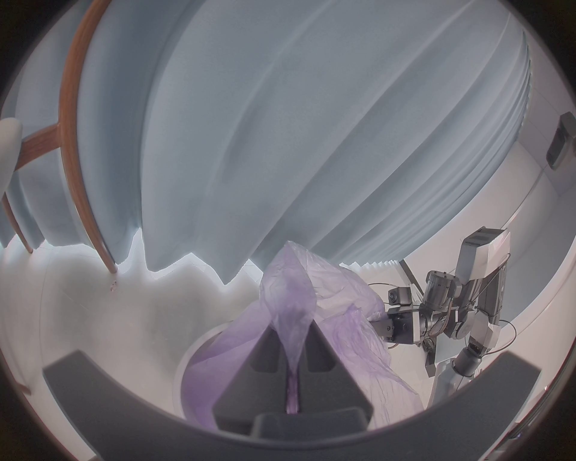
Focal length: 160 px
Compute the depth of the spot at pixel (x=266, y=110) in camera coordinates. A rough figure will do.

About 0.20 meters

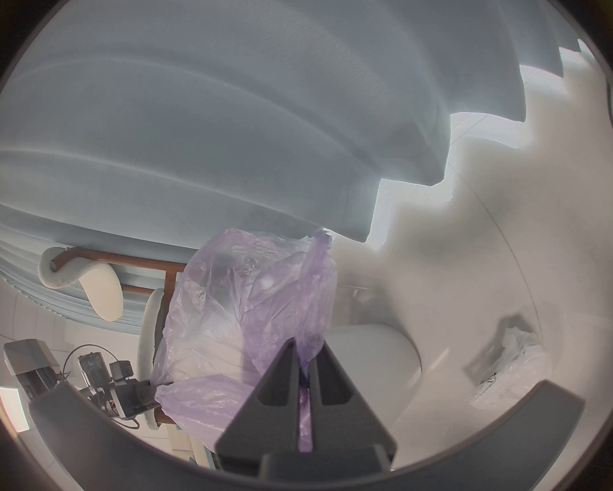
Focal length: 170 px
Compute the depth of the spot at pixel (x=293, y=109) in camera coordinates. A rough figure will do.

About 0.20 meters

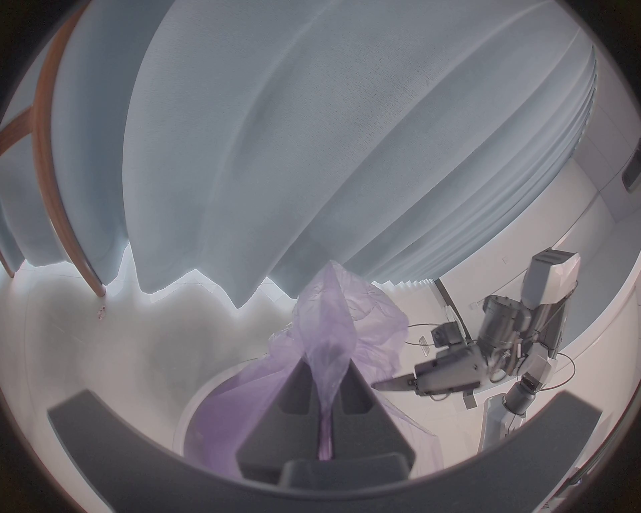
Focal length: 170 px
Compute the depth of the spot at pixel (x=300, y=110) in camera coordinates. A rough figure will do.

About 0.16 meters

